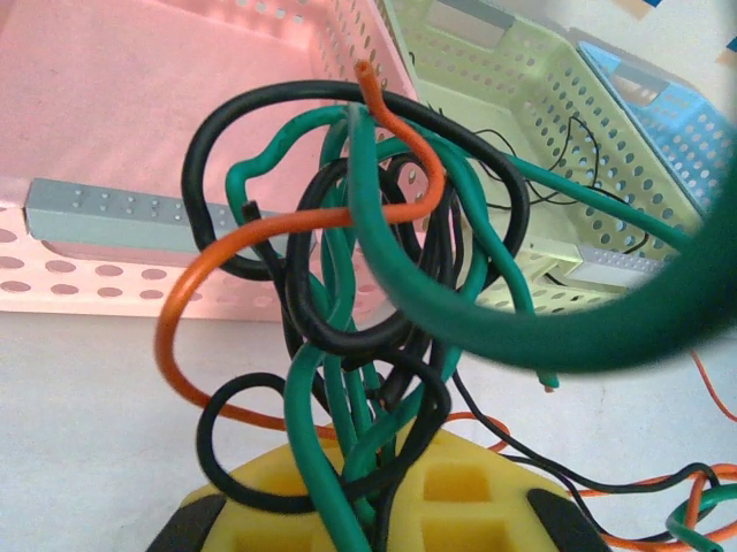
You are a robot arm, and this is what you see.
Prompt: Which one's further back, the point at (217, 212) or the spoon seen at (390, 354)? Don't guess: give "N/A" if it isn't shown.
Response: N/A

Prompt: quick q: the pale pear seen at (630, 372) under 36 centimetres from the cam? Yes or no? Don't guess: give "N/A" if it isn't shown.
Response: N/A

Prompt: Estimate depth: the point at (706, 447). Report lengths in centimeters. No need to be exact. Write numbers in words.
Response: twenty-nine centimetres

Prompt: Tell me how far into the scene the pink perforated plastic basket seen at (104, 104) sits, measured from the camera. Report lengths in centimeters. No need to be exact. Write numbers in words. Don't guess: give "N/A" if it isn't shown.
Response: twenty-five centimetres

